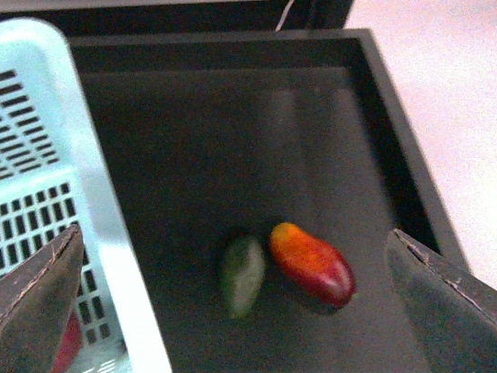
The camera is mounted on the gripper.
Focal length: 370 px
**I need to line up with the elongated red-orange fruit @ 311,264. How far sideways? Roughly is fine. Write numbers in words.**
right thirteen centimetres

**What's the lateral misalignment of the dark green oval fruit @ 242,275 relative to the jaws? Roughly is fine. Write numbers in words.**
right four centimetres

**In the wrist cam view, is the elongated red-orange fruit @ 311,264 up or down from where the gripper points, and by how much? Roughly is fine. Write numbers in words.**
down twenty-seven centimetres

**How far ahead of the fingertips is the elongated red-orange fruit @ 311,264, measured along the gripper's pointing direction? Roughly is fine. Write numbers in words.**
twenty-five centimetres

